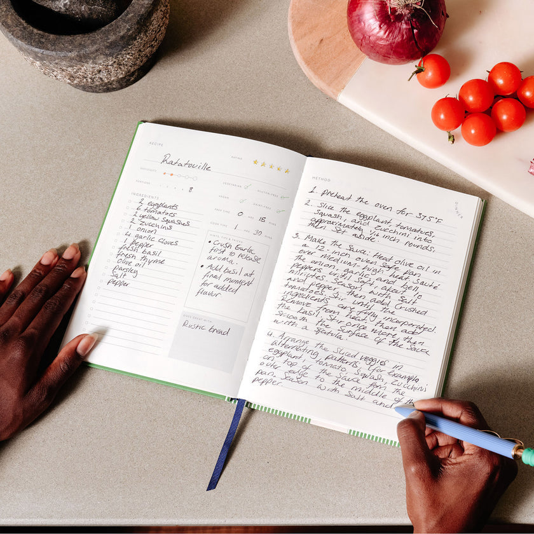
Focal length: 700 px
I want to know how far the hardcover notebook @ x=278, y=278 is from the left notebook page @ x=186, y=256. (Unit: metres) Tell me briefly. It comes to 0.079 m.
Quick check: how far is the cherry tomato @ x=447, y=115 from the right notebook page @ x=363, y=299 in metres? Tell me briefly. I'd say 0.164 m.
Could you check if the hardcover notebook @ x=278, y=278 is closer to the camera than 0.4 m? No.
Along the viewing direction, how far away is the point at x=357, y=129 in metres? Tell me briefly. About 0.612 m.
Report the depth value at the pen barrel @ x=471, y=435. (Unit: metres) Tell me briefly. About 0.519 m.
